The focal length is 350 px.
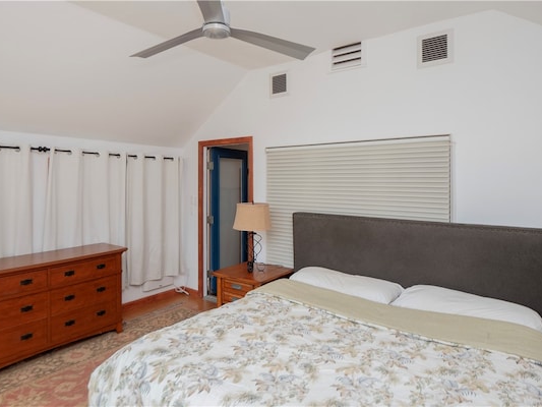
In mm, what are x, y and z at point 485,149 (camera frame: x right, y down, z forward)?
(1562, -397, 2579)

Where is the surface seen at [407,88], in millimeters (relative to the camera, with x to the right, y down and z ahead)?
(1120, -950, 2897)

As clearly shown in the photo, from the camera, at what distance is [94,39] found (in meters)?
2.65

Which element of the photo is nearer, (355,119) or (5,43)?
(5,43)

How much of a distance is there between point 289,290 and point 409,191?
4.22ft

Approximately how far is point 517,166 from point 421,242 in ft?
2.70

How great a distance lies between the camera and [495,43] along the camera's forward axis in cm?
252

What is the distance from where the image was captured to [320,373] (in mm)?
1531

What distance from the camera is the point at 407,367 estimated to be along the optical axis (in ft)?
5.21

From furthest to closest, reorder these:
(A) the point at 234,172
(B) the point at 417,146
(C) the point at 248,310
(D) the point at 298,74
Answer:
(A) the point at 234,172, (D) the point at 298,74, (B) the point at 417,146, (C) the point at 248,310

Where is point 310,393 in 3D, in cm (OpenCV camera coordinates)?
(16, 75, 138)

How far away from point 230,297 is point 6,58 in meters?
2.59

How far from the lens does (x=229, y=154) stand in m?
4.70

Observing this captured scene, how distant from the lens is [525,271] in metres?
2.31

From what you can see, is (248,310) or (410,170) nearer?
(248,310)

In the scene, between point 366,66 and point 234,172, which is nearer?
point 366,66

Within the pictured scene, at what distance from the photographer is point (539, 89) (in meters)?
2.39

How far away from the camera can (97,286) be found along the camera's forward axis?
3.25m

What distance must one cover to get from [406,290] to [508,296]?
0.64 meters

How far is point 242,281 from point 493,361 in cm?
199

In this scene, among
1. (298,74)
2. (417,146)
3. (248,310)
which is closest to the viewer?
(248,310)

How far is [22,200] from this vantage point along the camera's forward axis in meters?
3.14

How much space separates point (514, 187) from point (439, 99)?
0.85 m
